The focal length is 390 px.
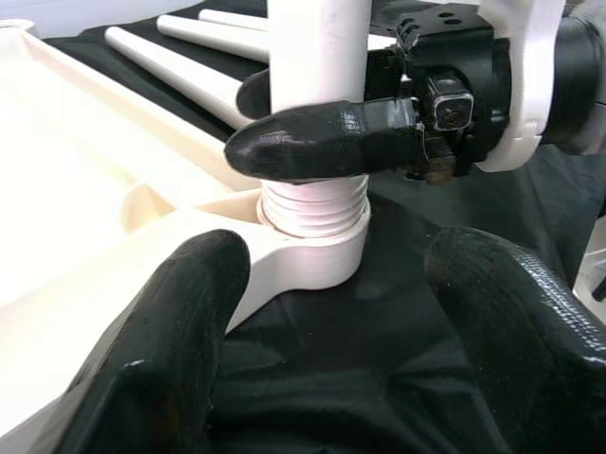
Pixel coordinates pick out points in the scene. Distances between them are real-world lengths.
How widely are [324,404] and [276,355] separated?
0.03 metres

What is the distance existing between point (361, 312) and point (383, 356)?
0.02 meters

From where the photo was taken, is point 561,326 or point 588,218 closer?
point 561,326

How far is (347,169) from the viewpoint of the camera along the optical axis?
5.04 inches

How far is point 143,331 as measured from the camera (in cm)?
6.0

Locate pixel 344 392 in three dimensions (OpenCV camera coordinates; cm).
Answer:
(1.5, 6.8, 15.9)

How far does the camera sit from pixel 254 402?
15.5cm

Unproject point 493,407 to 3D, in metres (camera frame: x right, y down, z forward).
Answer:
(0.035, 0.034, 0.072)

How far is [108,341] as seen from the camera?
0.06 metres

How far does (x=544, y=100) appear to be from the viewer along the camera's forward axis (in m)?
0.12

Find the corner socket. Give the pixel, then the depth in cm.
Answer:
(317, 256), 17.7 cm

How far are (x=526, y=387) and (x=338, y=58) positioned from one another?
4.24 inches

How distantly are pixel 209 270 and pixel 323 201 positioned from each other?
91 mm

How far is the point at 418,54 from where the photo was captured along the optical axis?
0.12 metres

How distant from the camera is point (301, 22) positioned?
121 millimetres

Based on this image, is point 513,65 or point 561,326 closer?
point 561,326

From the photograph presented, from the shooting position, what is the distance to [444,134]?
13.2cm
